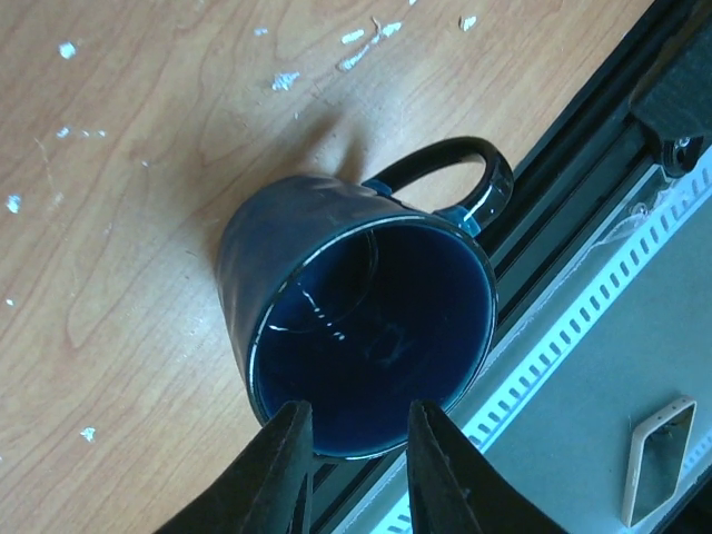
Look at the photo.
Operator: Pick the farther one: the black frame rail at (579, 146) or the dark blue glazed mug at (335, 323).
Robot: The farther one is the black frame rail.
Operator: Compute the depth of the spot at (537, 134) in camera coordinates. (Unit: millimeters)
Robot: Depth: 241 millimeters.
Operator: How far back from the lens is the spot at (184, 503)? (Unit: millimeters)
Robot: Around 236 millimeters.
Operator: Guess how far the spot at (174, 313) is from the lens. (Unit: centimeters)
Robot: It's roughly 19.4 centimeters from the lens.
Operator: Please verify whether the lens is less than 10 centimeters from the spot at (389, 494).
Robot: no
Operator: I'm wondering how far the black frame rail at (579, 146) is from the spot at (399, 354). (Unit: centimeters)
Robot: Estimated: 17.4 centimeters.
